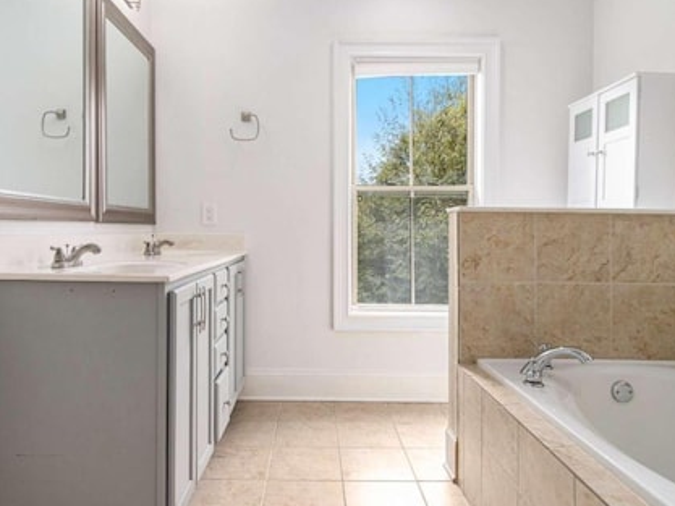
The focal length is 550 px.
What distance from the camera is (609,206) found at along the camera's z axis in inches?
109

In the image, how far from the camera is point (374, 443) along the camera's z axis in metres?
2.57

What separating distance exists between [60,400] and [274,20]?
8.05 ft

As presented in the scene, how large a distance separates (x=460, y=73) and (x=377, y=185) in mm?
802

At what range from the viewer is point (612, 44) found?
10.0 ft

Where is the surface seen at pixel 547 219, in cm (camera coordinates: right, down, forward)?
(81, -13, 219)

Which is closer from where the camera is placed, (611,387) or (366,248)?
(611,387)

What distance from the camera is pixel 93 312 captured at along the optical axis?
149cm

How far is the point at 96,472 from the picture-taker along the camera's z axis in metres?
1.48

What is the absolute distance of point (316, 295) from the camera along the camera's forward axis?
10.5 ft

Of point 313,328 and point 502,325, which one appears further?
point 313,328

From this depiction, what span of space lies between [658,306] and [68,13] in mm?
2515

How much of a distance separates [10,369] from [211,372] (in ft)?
2.41

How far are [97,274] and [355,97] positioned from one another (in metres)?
2.20

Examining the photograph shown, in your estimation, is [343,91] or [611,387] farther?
[343,91]

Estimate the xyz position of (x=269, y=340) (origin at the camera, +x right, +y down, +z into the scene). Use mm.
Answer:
(-398, 507, 3189)

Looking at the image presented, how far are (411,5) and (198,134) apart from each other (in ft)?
4.70

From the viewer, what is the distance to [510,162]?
326 centimetres

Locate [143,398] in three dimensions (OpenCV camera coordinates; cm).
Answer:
(-53, 40, 149)

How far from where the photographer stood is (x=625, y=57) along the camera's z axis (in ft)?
9.65

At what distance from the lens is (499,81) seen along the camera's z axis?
3.22m
